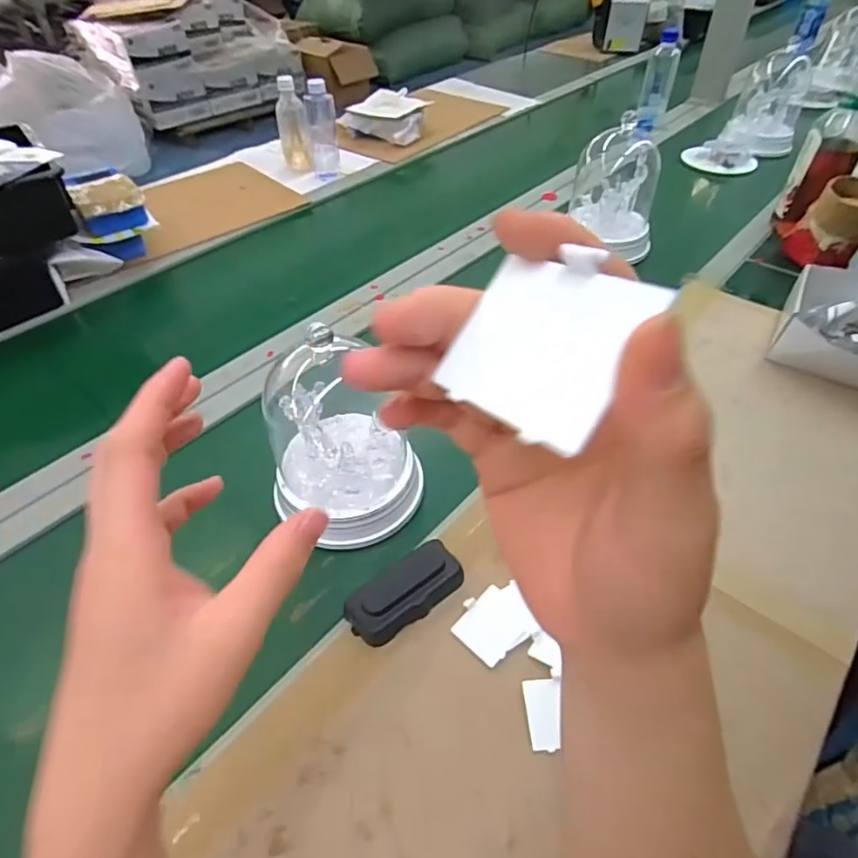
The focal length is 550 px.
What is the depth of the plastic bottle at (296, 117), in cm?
115.4
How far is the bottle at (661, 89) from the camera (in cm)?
122.8
